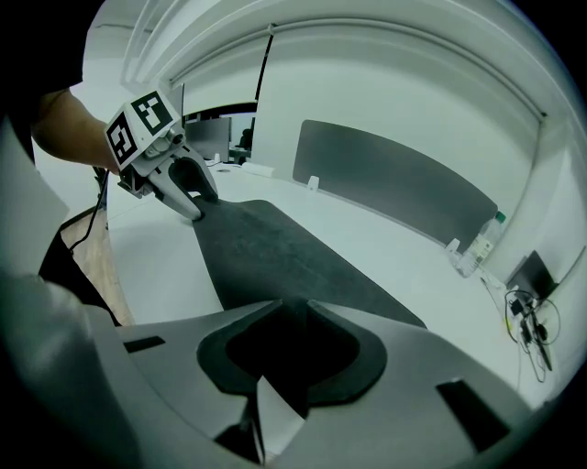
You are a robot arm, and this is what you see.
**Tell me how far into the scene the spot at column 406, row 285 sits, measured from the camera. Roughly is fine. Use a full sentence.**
The spot at column 406, row 285 is at a depth of 206 mm.

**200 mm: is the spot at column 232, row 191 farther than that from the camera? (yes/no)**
Yes.

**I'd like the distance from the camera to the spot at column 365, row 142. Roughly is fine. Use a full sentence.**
The photo places the spot at column 365, row 142 at a depth of 375 mm.

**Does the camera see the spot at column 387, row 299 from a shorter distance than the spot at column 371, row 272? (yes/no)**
Yes.

